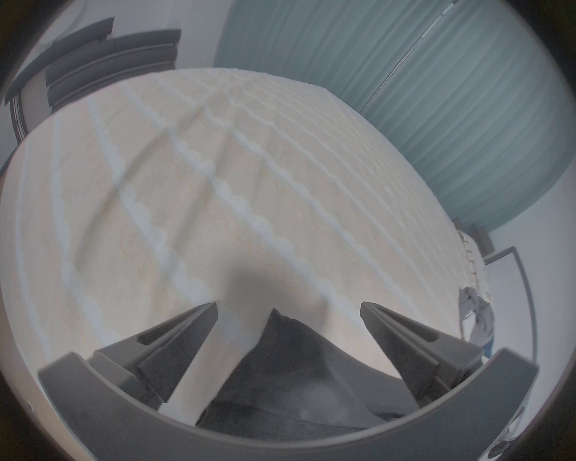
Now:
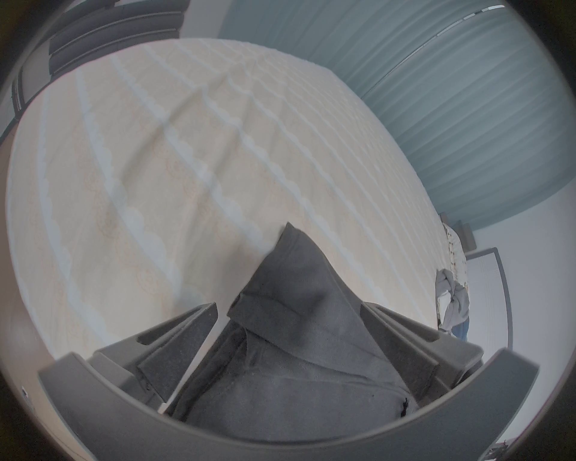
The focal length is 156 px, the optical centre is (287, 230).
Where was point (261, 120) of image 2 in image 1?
[242, 156]
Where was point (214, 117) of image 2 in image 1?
[182, 163]
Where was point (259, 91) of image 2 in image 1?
[242, 119]
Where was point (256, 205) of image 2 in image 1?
[233, 283]
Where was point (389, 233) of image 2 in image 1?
[409, 271]
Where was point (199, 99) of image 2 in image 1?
[167, 141]
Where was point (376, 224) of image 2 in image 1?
[394, 264]
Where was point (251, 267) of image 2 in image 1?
[231, 367]
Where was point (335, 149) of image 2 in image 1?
[338, 178]
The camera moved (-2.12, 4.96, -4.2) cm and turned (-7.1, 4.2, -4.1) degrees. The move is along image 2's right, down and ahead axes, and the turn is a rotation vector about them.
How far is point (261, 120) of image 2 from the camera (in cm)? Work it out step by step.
In image 1: (242, 156)
Lens distortion: too large to triangulate
Estimated depth: about 20.1 cm
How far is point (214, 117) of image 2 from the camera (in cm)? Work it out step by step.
In image 1: (182, 163)
Lens distortion: too large to triangulate
Estimated depth: about 16.1 cm
